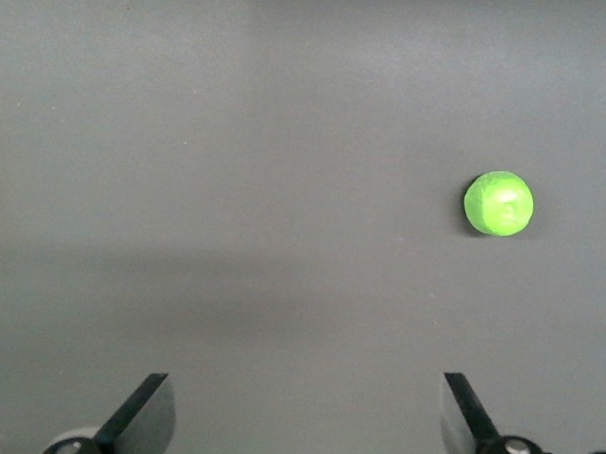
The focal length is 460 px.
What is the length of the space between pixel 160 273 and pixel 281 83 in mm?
289

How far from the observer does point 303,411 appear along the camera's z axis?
633mm

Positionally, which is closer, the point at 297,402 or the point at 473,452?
the point at 473,452

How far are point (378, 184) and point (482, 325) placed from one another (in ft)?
0.770

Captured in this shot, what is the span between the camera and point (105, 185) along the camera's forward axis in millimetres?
586

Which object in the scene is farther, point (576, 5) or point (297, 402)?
point (297, 402)

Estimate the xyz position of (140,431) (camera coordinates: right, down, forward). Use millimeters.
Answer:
(-45, 57, 128)

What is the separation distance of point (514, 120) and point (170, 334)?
0.521 metres

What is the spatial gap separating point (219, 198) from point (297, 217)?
0.102 m

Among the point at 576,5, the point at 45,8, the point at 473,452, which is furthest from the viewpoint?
the point at 45,8

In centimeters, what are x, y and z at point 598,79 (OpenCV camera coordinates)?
(35.0, -17.5, 51.6)

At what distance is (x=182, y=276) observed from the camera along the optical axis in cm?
60.4

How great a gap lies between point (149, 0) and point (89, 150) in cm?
19.4

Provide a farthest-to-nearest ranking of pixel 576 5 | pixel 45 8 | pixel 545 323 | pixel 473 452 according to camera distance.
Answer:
pixel 545 323
pixel 45 8
pixel 576 5
pixel 473 452

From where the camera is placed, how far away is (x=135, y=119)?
56.5 centimetres

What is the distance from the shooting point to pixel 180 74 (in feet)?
1.806

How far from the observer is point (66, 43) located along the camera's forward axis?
0.553m

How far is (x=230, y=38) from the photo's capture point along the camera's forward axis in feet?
1.763

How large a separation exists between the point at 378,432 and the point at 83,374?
0.419 m

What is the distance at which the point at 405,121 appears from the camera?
1.779 feet

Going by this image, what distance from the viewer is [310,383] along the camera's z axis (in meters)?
0.623

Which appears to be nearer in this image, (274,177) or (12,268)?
(274,177)

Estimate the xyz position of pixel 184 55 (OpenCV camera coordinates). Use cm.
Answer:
(-13.9, -20.3, 54.5)
